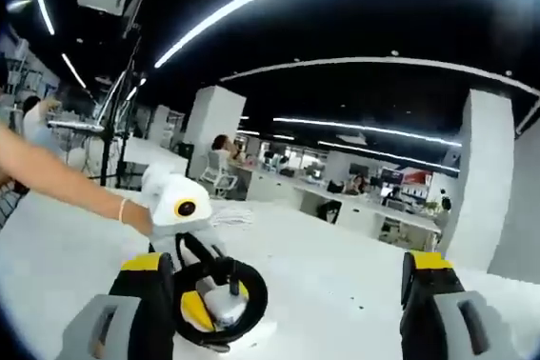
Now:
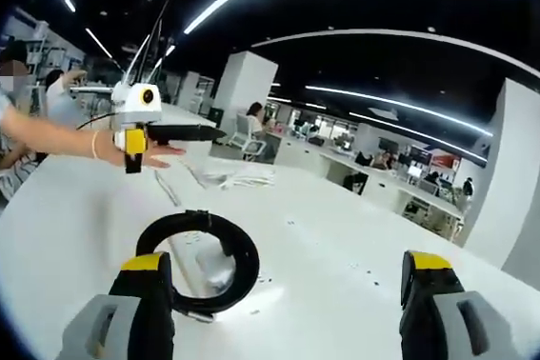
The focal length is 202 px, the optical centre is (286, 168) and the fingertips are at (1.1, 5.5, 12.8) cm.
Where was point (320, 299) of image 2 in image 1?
[312, 327]
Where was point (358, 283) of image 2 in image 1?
[346, 309]
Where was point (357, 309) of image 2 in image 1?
[348, 331]
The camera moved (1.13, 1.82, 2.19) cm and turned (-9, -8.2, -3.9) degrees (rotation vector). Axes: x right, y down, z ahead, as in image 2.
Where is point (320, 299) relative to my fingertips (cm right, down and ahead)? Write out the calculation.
Match in image 1: (312, 327)
Lens distortion: too large to triangulate
Depth ≈ 22.9 cm
Right of the camera ≈ 4.6 cm
Down from the camera ≈ 17.8 cm
From the fingertips = (right, down, depth) - fingertips = (4.6, 17.8, 22.9) - (1.1, 5.5, 12.8) = (3.5, 12.3, 10.1) cm
If I closed now, would that point be between the fingertips? no
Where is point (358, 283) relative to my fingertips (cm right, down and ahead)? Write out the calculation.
Match in image 1: (346, 309)
Lens distortion: too large to triangulate
Depth ≈ 27.9 cm
Right of the camera ≈ 12.0 cm
Down from the camera ≈ 19.1 cm
From the fingertips = (right, down, depth) - fingertips = (12.0, 19.1, 27.9) - (1.1, 5.5, 12.8) = (10.9, 13.6, 15.1) cm
If I closed now, would that point be between the fingertips? no
